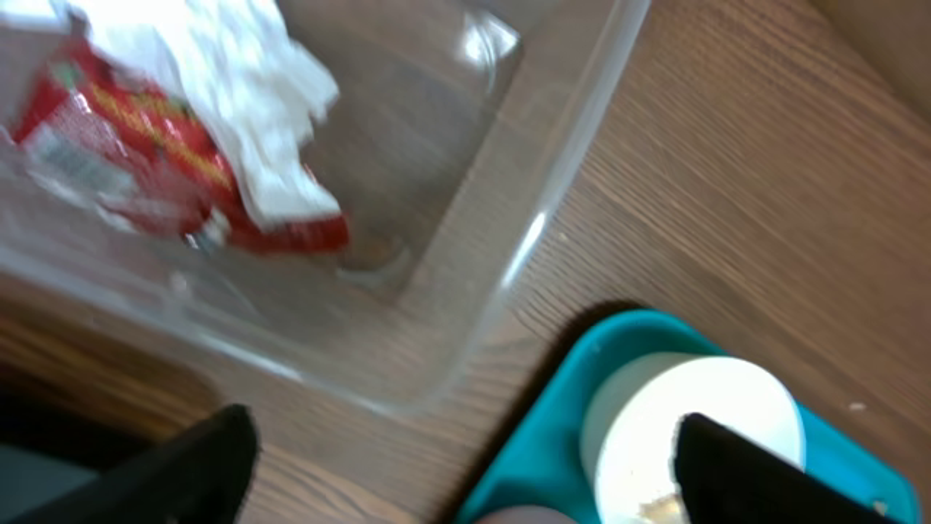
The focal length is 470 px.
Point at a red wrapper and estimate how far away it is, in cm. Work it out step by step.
Pixel: (124, 146)
Edges: (147, 232), (207, 134)
Size in the image = sqrt((207 - 147)^2 + (232 - 134)^2) = 115 px
Actual size ≈ 4.7 cm
Distance from the camera = focal length * actual size / size in the image = 470 * 4.7 / 115 = 19.2 cm
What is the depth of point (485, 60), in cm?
24.4
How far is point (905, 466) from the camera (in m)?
0.343
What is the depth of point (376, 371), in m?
0.254
